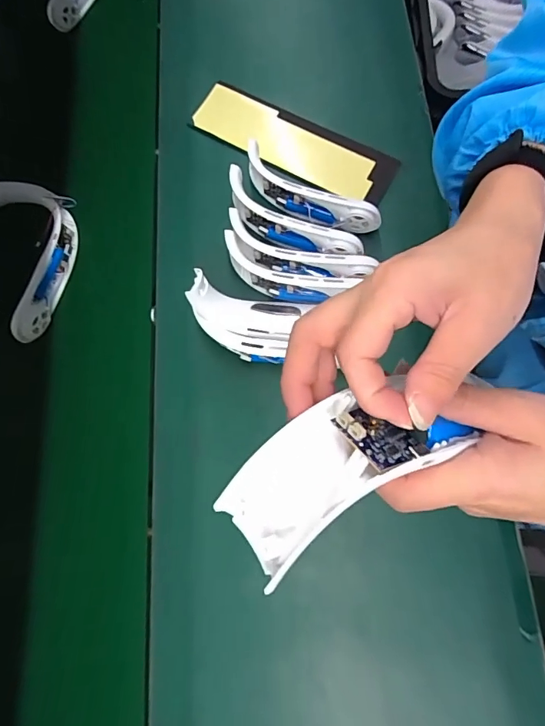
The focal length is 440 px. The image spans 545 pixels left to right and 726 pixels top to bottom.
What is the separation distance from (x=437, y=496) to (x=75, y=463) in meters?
0.819

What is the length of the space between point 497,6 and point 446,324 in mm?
1216

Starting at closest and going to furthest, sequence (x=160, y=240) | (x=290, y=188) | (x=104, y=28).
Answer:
(x=290, y=188), (x=160, y=240), (x=104, y=28)

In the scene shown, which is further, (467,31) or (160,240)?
(467,31)

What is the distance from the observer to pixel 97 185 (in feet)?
3.565

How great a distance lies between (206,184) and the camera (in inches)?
23.33

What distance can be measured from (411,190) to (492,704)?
0.562 metres

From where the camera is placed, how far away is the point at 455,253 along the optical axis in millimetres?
191

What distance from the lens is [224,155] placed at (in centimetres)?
58.7

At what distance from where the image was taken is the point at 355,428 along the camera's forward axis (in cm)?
20.6

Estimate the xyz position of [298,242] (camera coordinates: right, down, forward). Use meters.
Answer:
(0.031, -0.161, 0.533)

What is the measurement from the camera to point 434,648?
516 mm

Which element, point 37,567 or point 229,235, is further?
point 37,567

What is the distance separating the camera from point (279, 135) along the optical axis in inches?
22.63

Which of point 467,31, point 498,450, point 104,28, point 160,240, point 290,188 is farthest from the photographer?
point 467,31

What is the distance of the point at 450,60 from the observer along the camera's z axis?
0.946 metres

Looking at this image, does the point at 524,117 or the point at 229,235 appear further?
the point at 229,235

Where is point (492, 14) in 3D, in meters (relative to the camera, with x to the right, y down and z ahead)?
(0.537, -0.858, 0.916)

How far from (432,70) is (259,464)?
2.263 feet

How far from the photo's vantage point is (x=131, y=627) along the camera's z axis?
784 millimetres

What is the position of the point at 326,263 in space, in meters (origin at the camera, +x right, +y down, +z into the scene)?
(0.063, -0.125, 0.503)

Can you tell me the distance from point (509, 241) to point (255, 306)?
1.175 feet

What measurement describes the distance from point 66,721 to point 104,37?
1.115 meters
